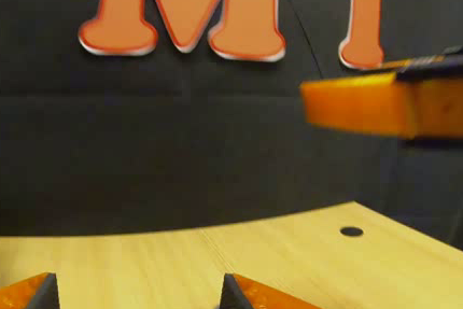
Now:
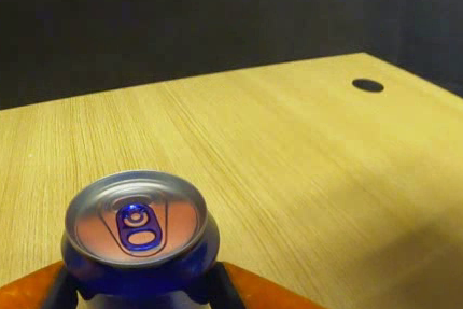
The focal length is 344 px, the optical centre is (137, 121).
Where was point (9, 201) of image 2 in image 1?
[103, 307]
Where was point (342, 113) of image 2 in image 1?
[329, 254]
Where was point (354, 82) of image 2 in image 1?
[341, 229]
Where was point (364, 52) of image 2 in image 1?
[354, 201]
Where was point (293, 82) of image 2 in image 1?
[296, 230]
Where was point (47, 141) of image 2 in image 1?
[121, 266]
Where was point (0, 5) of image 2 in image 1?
[102, 166]
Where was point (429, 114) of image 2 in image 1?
[395, 250]
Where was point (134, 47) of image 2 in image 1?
[187, 203]
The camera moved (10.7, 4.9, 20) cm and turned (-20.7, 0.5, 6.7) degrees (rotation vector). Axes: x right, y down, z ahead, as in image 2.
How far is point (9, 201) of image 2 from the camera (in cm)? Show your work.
In image 1: (103, 307)
Lens distortion: too large to triangulate
Estimated depth ≈ 33.6 cm
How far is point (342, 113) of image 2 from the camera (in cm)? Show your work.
In image 1: (329, 254)
Lens distortion: too large to triangulate
Estimated depth ≈ 41.5 cm
